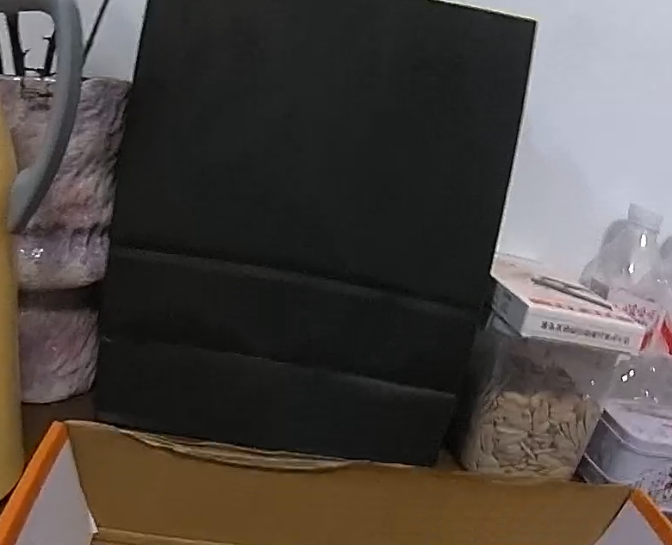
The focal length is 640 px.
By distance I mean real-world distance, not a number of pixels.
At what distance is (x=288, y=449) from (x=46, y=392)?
0.601 ft

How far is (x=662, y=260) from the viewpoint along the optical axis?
53.8 centimetres

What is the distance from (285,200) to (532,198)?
23.6cm

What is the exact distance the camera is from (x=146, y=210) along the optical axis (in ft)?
1.34

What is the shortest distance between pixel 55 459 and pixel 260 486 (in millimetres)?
103

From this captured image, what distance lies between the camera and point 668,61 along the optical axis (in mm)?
510

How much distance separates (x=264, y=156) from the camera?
1.332 ft

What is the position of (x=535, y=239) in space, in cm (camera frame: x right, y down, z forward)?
(17.4, -3.4, 54.4)

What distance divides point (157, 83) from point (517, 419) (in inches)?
13.26

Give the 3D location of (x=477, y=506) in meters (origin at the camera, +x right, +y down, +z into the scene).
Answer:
(0.079, 0.122, 0.322)

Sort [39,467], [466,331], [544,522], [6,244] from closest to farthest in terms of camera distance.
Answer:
1. [39,467]
2. [6,244]
3. [544,522]
4. [466,331]

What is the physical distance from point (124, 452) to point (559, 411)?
12.26 inches

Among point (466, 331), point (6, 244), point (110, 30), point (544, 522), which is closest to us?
point (6, 244)

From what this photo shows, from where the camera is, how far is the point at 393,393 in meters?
0.44

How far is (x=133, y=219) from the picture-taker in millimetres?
409

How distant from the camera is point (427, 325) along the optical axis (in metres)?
0.43

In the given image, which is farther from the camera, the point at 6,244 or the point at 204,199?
the point at 204,199

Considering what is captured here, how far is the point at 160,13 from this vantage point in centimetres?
38.3

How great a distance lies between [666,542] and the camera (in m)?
0.29

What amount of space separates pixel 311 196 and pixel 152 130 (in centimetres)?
11.1

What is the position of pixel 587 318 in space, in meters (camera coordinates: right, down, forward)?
(0.162, 0.024, 0.392)

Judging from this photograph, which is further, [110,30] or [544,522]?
[110,30]
